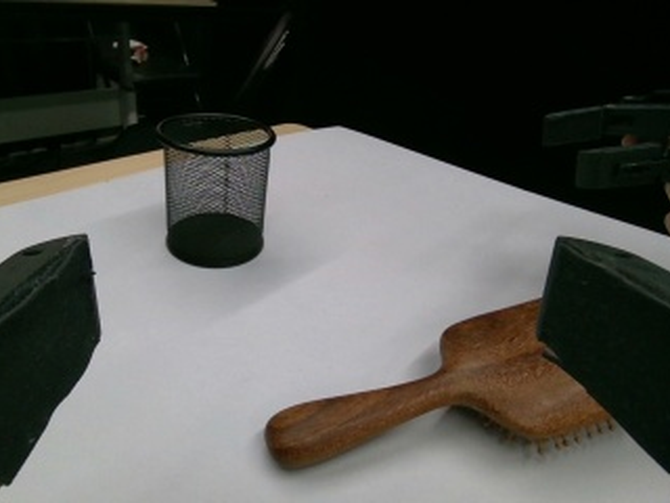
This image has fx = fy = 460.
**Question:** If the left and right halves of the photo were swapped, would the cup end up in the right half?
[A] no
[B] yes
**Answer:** B

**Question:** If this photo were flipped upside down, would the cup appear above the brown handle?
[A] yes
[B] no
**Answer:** B

